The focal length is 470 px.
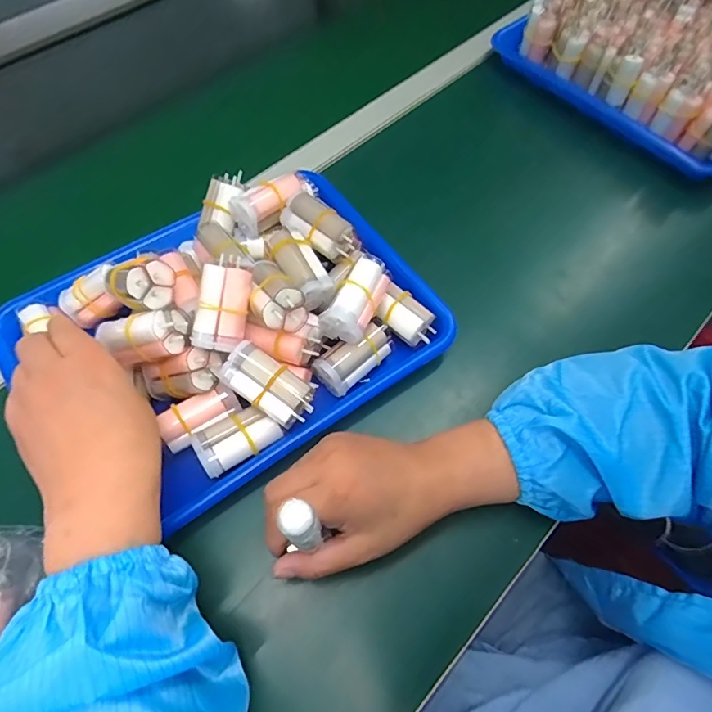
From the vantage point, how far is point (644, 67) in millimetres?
535

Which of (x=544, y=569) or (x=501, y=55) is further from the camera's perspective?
(x=501, y=55)

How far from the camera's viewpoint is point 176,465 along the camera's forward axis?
1.155ft

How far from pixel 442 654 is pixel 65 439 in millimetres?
301

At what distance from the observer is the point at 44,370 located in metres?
0.295

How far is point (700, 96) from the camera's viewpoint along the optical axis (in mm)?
526

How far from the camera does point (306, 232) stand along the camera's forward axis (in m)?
0.409

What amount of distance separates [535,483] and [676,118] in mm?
485

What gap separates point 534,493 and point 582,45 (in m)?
0.551

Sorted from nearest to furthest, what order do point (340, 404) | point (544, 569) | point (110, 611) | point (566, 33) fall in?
point (110, 611)
point (340, 404)
point (544, 569)
point (566, 33)

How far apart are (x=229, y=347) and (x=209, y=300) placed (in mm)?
36

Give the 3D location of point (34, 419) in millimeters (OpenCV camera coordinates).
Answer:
(-188, 37, 276)

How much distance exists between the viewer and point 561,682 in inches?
13.13

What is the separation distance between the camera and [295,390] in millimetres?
340

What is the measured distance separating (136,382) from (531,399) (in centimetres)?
30.5

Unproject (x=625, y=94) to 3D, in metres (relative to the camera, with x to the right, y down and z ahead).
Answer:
(0.317, -0.308, 0.555)

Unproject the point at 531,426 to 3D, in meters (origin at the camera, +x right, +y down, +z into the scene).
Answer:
(0.123, 0.050, 0.331)

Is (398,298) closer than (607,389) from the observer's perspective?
No

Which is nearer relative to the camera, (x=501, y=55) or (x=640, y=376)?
(x=640, y=376)

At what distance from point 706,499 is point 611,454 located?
0.074 metres

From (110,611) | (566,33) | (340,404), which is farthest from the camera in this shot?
(566,33)

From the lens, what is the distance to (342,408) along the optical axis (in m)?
0.372

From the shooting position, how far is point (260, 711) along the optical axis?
317 mm
